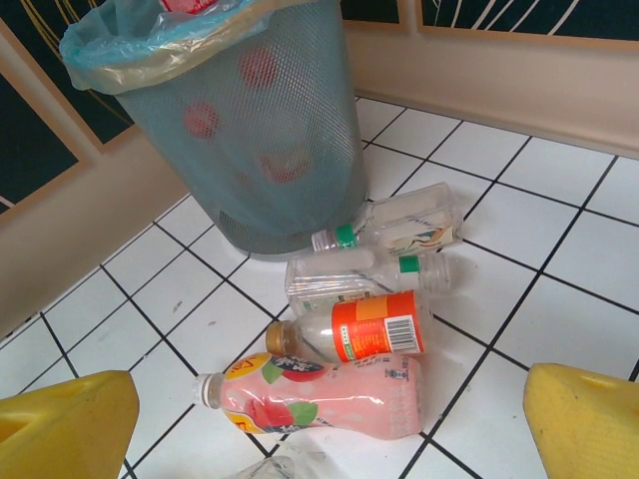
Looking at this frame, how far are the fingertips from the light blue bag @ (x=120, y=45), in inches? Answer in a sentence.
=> The separation between the fingertips and the light blue bag @ (x=120, y=45) measures 11.7 in.
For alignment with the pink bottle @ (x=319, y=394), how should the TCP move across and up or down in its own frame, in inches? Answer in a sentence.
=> The sideways and vertical offset from the gripper's axis to the pink bottle @ (x=319, y=394) is 0.1 in to the left and 6.8 in down.
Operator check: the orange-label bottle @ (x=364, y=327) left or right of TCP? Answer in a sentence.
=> For alignment with the orange-label bottle @ (x=364, y=327), the direction of travel is right.
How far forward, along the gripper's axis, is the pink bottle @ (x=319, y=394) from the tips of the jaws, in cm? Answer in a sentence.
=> The pink bottle @ (x=319, y=394) lies ahead of the gripper tips, along the gripper axis, by 15.7 cm.
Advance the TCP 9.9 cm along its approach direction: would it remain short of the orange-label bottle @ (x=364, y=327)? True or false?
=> true
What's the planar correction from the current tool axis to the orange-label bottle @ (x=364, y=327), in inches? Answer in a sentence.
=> The alignment correction needed for the orange-label bottle @ (x=364, y=327) in gripper coordinates is 1.4 in to the right and 5.7 in down.
